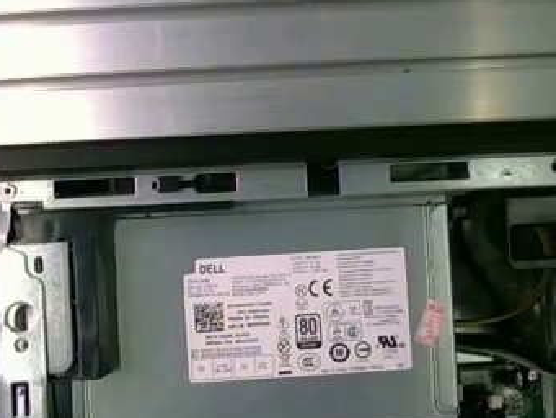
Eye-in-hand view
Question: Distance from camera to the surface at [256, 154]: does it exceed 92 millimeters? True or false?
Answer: True.

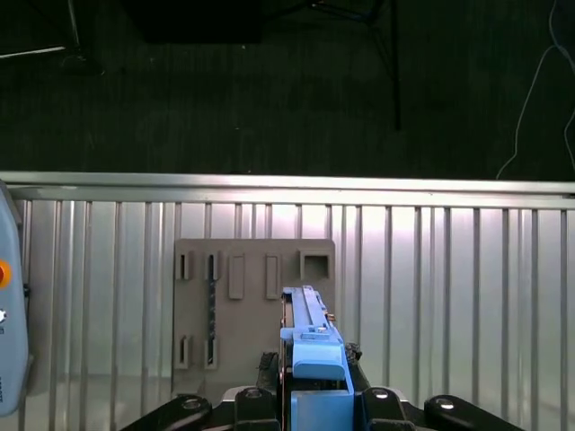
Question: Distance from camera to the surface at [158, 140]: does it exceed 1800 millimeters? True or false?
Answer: False.

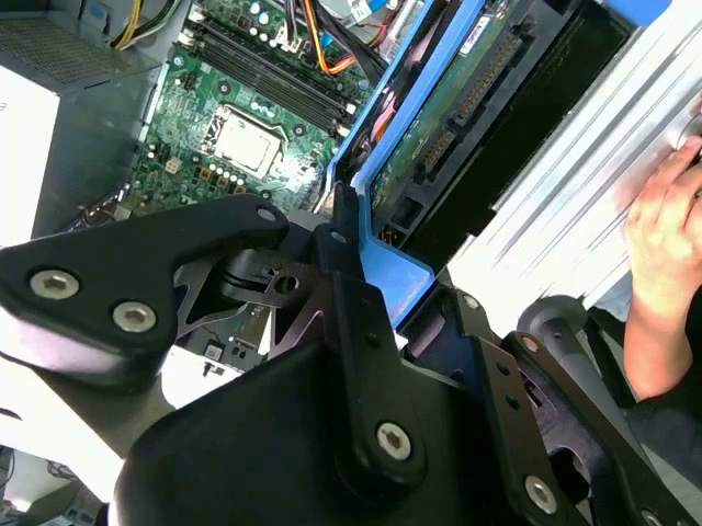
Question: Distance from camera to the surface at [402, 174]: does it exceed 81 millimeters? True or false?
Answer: True.

